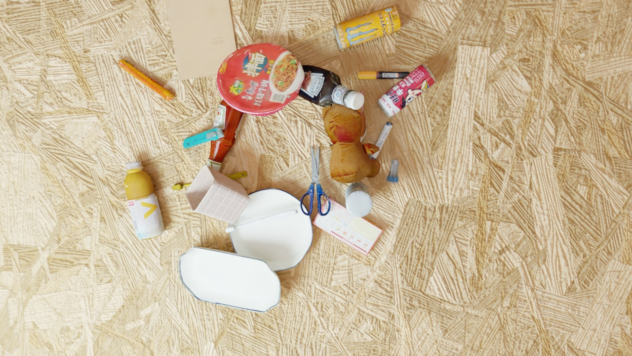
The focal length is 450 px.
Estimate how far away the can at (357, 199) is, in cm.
103.4
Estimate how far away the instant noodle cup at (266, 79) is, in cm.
102.7
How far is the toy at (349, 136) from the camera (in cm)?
103.4
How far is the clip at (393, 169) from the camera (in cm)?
108.7
